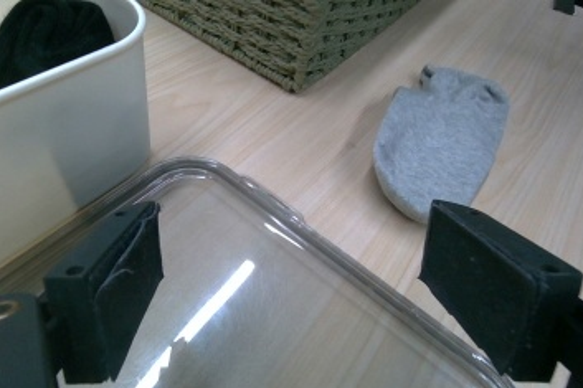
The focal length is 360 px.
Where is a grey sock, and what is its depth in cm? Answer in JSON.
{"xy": [443, 136], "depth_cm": 22.9}
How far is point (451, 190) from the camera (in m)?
0.203
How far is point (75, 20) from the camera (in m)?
0.145
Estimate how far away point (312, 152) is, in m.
0.214
